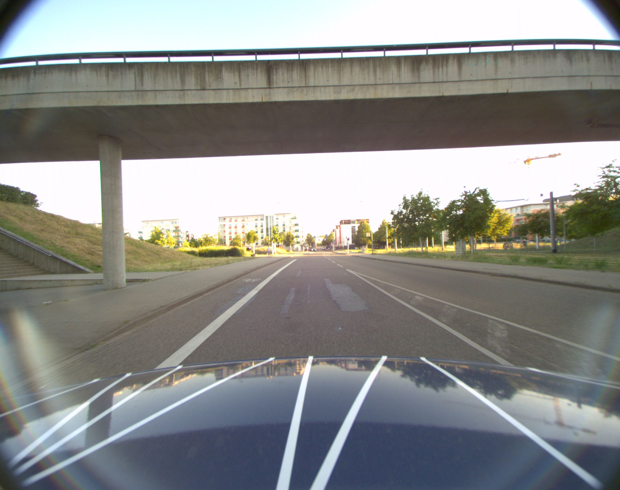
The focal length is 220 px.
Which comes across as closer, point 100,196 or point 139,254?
point 100,196

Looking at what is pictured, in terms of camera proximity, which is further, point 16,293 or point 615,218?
point 615,218

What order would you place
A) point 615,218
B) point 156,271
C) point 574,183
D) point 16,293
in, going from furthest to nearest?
point 574,183 > point 615,218 > point 156,271 > point 16,293

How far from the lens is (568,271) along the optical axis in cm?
1013

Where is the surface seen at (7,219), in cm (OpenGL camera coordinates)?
(-2024, 187, -1452)

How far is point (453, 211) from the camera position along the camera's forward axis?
18024 mm

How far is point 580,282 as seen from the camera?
7969 mm

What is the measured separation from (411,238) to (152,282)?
2650 centimetres

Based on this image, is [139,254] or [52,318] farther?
[139,254]

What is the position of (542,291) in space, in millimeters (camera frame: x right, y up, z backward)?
(7674, -1456, -7219)

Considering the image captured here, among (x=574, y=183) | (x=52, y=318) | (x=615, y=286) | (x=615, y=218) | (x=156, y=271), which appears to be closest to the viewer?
(x=52, y=318)

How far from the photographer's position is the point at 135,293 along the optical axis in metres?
7.59

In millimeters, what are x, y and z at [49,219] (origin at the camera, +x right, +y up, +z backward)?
(-21507, 2325, -17919)

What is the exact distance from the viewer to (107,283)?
950 cm

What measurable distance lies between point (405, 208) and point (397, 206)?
1063 mm

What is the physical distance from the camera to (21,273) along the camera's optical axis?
1150cm

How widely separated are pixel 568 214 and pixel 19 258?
146ft

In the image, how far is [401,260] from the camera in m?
20.2

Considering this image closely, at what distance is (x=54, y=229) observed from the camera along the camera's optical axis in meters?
16.7

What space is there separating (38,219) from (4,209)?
161 centimetres

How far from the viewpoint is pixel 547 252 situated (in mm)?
22639

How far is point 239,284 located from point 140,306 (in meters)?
4.06

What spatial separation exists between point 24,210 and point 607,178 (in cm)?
5006
